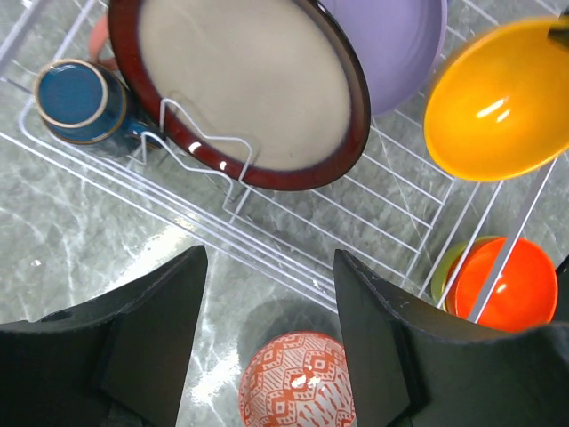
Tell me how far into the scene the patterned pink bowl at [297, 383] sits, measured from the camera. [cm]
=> It's about 36.8 centimeters away.
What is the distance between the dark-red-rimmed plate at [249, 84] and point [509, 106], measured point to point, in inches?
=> I'd say 7.7 inches.
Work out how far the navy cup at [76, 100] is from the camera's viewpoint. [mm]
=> I'd say 245 millimeters.
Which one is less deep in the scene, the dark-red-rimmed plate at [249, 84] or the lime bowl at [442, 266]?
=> That would be the dark-red-rimmed plate.
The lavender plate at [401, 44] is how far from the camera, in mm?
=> The camera is 253 millimeters from the lavender plate at [401, 44].
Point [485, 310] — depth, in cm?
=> Somewhere near 35.2 centimeters.
